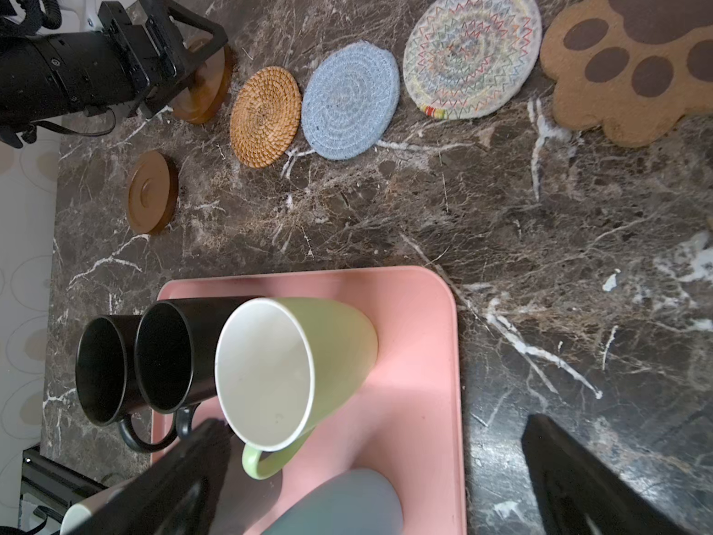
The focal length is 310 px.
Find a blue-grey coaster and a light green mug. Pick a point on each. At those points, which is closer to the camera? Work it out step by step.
Blue-grey coaster: pixel (350, 96), depth ~ 29.1 cm
Light green mug: pixel (295, 356), depth ~ 23.9 cm
Compare the depths: 23.9 < 29.1
Answer: light green mug
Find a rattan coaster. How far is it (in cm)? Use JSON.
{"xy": [265, 117], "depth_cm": 33.7}
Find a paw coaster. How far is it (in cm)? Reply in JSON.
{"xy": [653, 54], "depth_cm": 19.1}
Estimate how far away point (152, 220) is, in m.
0.417
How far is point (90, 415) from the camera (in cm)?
27.4
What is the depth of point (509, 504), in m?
0.214
